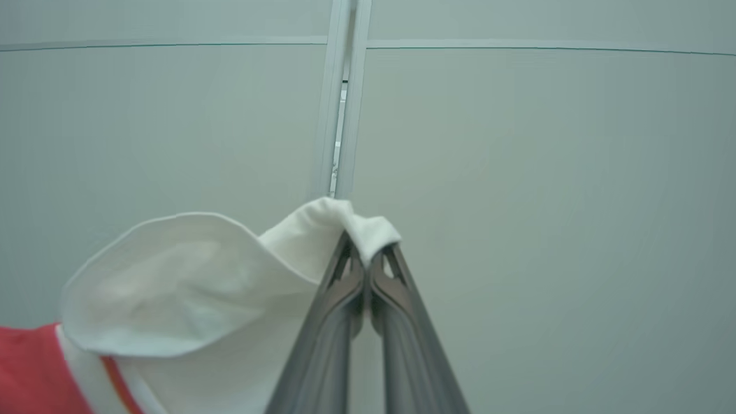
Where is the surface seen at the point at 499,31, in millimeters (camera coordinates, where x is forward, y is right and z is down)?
(626, 236, -316)

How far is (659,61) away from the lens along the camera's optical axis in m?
0.598

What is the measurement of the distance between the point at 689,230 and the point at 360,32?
0.650m

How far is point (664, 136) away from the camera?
580mm

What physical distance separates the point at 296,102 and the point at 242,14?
235 mm

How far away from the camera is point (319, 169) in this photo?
2.033 feet

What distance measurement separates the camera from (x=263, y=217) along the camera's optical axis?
0.621 metres

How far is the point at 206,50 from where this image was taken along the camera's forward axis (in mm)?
685

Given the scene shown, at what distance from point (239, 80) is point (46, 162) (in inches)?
17.87

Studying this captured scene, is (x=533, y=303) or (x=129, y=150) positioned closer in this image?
(x=533, y=303)

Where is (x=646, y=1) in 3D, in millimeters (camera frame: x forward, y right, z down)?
(606, 492, -363)

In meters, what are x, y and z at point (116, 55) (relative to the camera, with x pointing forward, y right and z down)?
(0.708, -0.542, -0.327)

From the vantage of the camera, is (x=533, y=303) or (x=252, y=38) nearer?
(x=533, y=303)

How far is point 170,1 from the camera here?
0.714 m

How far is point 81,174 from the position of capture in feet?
2.202

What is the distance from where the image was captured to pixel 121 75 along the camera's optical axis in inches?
27.49

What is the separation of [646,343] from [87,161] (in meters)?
1.061

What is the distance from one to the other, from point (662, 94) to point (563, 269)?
1.140 ft

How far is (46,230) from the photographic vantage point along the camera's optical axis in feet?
2.161

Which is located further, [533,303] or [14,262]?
[14,262]

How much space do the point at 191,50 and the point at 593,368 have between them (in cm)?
92.6
